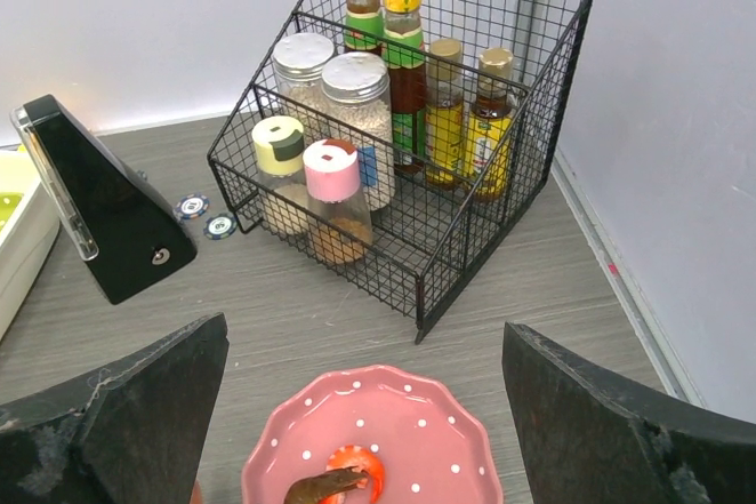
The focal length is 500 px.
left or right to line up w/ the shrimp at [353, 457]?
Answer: Going by the photo, left.
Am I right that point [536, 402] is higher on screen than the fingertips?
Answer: No.
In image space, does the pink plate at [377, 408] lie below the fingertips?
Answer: Yes.
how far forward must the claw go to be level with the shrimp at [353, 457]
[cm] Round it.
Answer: 5 centimetres in the pointing direction.
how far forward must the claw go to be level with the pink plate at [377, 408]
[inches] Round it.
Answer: 4 inches or so.
